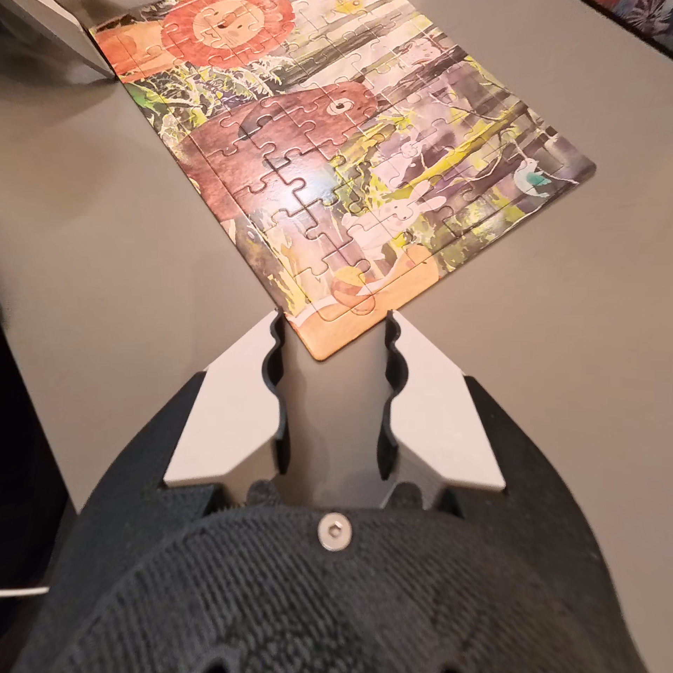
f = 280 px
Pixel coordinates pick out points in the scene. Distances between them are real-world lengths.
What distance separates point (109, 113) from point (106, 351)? 16.6 cm
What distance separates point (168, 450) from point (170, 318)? 10.7 cm
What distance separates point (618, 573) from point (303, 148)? 27.6 cm
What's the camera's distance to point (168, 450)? 6.8 cm
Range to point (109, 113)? 19.0 cm
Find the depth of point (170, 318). 15.4 cm
